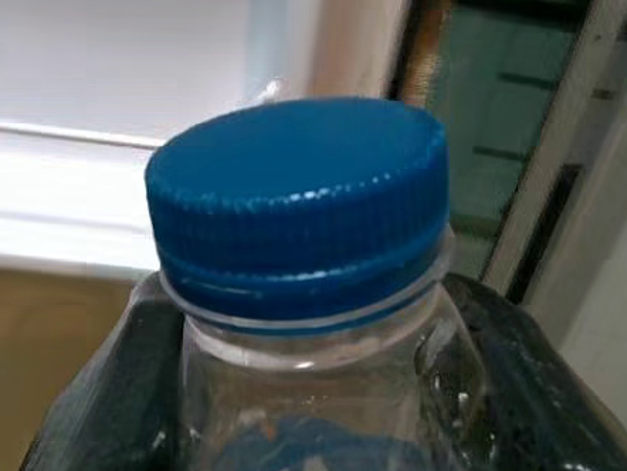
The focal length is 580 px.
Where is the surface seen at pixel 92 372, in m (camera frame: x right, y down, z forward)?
(-0.026, 0.016, 0.065)

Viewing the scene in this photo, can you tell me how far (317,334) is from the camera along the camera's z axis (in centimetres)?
6.1

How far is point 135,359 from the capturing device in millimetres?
65

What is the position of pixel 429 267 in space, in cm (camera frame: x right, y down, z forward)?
(1.3, 0.4, 6.5)

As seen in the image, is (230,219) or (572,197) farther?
(572,197)

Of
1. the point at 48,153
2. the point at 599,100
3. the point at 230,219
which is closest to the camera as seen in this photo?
the point at 230,219

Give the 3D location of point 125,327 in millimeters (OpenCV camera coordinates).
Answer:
(-23, 11, 71)

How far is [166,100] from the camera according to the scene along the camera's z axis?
0.824ft

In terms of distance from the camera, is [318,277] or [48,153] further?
[48,153]

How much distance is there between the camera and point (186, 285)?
0.203 feet

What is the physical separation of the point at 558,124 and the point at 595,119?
0.172 ft

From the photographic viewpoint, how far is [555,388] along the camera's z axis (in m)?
0.066

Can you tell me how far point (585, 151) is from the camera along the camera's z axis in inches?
37.84

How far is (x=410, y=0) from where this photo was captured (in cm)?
20.7

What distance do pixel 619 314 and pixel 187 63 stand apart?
0.962m

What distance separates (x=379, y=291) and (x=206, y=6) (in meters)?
0.208

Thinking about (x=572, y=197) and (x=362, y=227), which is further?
(x=572, y=197)

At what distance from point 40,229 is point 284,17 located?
133mm

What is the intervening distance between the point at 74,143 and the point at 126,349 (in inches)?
8.61

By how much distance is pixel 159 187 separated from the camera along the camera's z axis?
2.38 inches

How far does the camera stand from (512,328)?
74 mm

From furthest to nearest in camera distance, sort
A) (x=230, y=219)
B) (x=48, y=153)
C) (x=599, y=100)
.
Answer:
1. (x=599, y=100)
2. (x=48, y=153)
3. (x=230, y=219)
